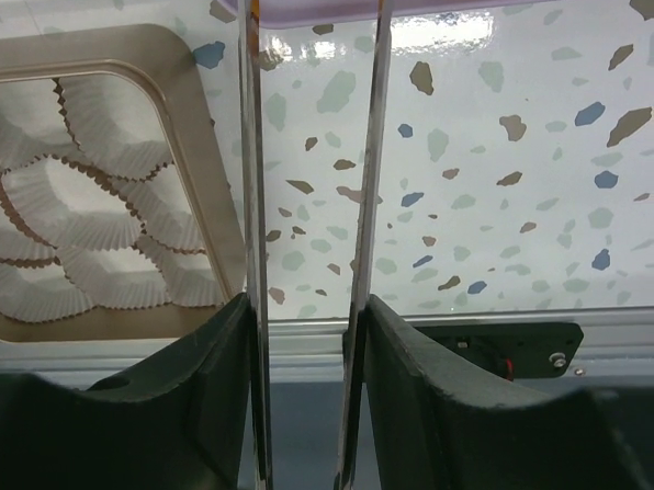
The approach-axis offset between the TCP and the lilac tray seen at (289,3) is 14.1 cm.
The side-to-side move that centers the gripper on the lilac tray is 1.0 cm left.
